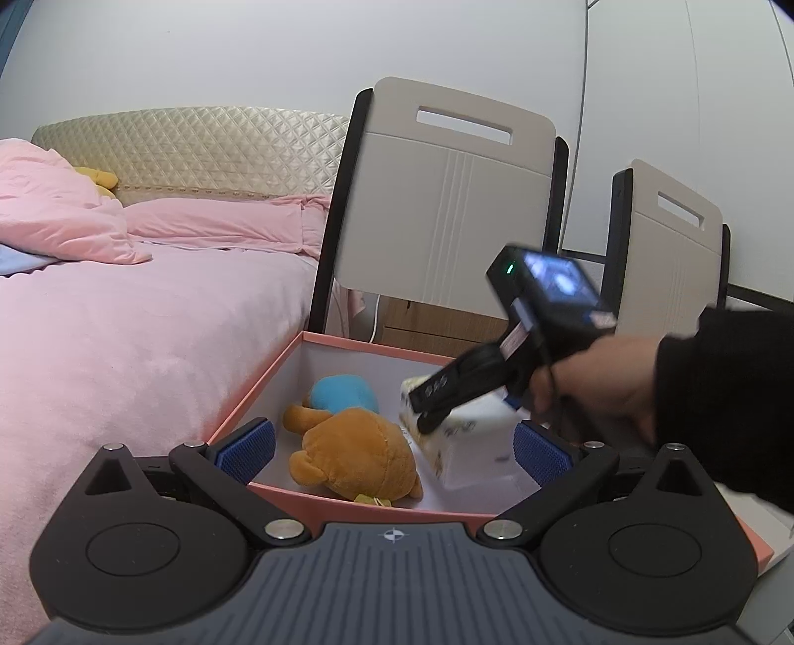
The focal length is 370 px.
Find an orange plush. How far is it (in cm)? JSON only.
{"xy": [354, 451], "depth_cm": 32.1}
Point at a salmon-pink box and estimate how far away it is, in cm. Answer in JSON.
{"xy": [312, 356], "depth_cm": 49.2}
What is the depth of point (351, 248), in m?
0.51
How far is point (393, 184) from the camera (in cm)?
49.6
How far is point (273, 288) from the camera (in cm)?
48.4
